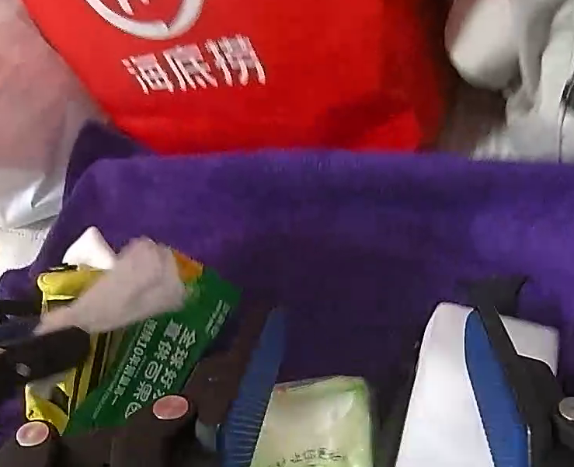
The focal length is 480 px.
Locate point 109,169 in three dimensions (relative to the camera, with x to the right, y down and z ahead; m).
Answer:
(-0.125, -0.042, 0.318)

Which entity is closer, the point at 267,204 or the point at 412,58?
the point at 412,58

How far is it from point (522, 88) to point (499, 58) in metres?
0.020

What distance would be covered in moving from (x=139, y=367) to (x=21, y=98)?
0.721 ft

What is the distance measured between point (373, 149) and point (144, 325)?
147 mm

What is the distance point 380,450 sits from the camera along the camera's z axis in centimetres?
16.1

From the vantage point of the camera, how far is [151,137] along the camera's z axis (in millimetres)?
321

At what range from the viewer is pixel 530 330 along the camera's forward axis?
0.510 feet

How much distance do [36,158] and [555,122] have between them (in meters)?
0.345

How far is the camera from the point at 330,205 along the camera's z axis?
0.254 m

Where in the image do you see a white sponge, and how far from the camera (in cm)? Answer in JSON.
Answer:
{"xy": [449, 451], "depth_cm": 13.8}

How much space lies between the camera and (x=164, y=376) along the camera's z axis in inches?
9.03

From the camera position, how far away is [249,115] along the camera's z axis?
25.7 cm

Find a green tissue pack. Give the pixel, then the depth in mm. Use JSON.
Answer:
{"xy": [313, 466], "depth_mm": 167}

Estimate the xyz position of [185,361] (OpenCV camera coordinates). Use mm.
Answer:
(-53, 65, 234)

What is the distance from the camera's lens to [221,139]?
0.938 feet

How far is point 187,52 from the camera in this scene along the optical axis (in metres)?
0.233

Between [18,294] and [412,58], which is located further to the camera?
[18,294]

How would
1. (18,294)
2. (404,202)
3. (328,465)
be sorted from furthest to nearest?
1. (18,294)
2. (404,202)
3. (328,465)
